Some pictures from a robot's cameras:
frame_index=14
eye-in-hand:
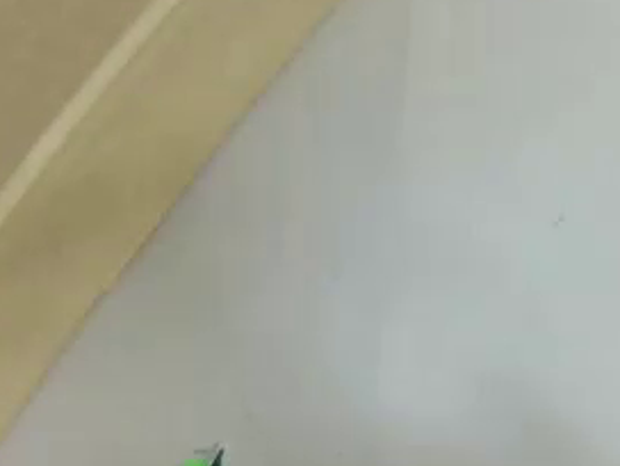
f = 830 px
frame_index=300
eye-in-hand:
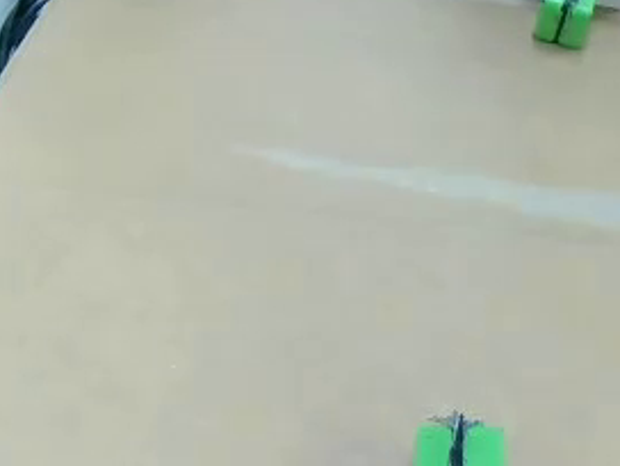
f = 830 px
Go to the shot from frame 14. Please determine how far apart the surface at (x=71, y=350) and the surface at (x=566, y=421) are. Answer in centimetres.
16.1
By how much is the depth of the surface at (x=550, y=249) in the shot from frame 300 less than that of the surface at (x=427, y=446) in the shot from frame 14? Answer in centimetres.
5.0
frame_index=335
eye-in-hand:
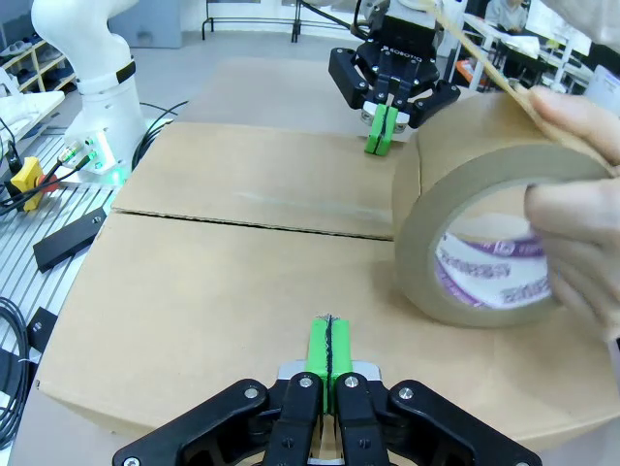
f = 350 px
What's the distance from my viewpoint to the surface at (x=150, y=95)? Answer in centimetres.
233.5
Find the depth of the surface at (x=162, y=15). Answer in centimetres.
284.7
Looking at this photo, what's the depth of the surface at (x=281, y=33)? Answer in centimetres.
349.1
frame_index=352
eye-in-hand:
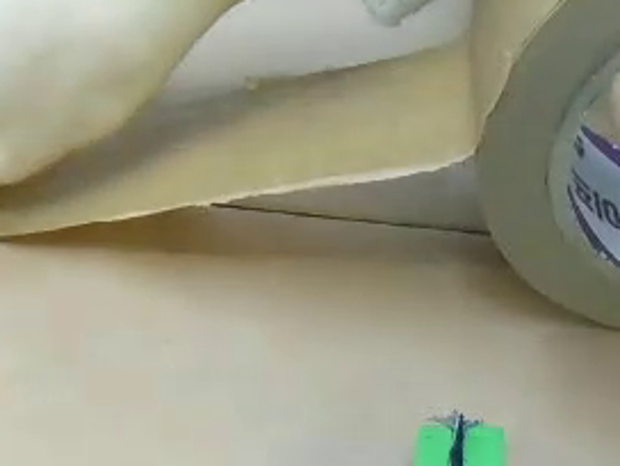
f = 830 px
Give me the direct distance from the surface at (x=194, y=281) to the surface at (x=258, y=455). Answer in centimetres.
4.6
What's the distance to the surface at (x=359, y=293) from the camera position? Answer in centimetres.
18.4
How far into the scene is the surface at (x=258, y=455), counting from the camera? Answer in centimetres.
15.7
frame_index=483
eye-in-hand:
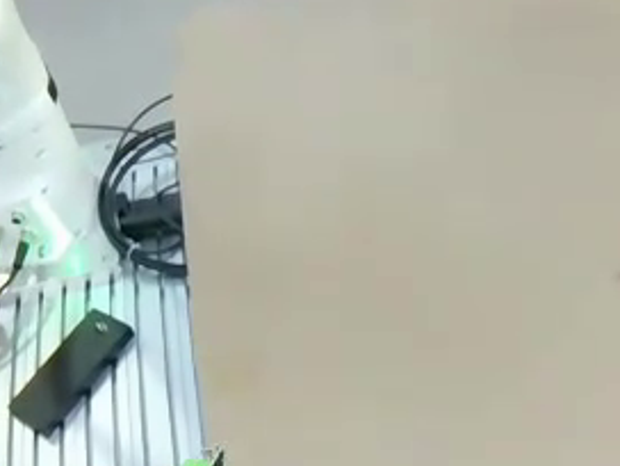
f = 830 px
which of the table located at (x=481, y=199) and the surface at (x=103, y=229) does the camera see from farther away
surface at (x=103, y=229)
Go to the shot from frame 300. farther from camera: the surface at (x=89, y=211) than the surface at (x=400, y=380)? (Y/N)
Y
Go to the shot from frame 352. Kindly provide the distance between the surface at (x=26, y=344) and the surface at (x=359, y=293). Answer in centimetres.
7.5
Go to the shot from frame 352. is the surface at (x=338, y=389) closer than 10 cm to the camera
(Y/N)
N
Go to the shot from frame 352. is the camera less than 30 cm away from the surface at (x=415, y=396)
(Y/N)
Y
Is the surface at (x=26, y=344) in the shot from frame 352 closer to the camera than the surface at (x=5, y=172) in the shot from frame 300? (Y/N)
Y
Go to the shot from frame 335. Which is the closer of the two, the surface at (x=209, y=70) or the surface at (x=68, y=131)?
surface at (x=68, y=131)
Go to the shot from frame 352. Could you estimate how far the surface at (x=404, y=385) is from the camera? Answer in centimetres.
16.8
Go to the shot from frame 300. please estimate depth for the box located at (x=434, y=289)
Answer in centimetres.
19.4
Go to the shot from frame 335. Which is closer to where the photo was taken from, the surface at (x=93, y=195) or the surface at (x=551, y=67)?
surface at (x=93, y=195)
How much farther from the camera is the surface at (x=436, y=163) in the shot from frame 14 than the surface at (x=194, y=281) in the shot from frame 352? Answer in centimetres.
8.0
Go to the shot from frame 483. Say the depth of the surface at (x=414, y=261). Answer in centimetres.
69.6
